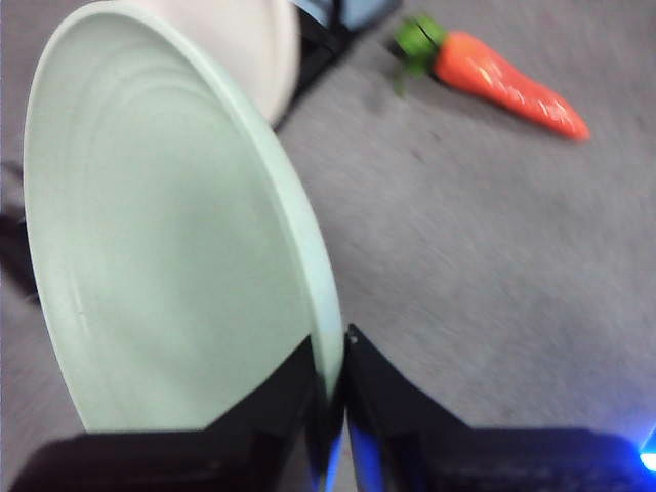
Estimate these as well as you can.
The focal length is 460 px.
### Distance, the green plate at (x=155, y=227) to the surface at (x=99, y=210)? Round it.
In the real scene, the green plate at (x=155, y=227) and the surface at (x=99, y=210) are separated by 4 cm, point to point.

### how far the surface at (x=286, y=54) from the surface at (x=281, y=193)
Round it.
The distance of the surface at (x=286, y=54) from the surface at (x=281, y=193) is about 24 cm.

### please estimate depth for the green plate at (x=155, y=227)
Round it.
The green plate at (x=155, y=227) sits 18 cm from the camera.

### Kindly provide the distance between the surface at (x=349, y=155) and the surface at (x=237, y=386). Round it.
The distance separating the surface at (x=349, y=155) and the surface at (x=237, y=386) is roughly 28 cm.

### Which is farther out, the surface at (x=253, y=121) or the surface at (x=237, y=386)?
When the surface at (x=253, y=121) and the surface at (x=237, y=386) are compared by camera distance, the farther is the surface at (x=237, y=386).

### In terms of distance from the camera, by what margin does the surface at (x=349, y=155) exceed the surface at (x=99, y=210)? Round it.
Behind the surface at (x=99, y=210), at a greater camera distance, sits the surface at (x=349, y=155), by 21 cm.

### Which is nearer in depth, the surface at (x=281, y=193) or the surface at (x=286, y=54)?
Looking at the surface at (x=281, y=193) and the surface at (x=286, y=54), what sits nearer the lens is the surface at (x=281, y=193).

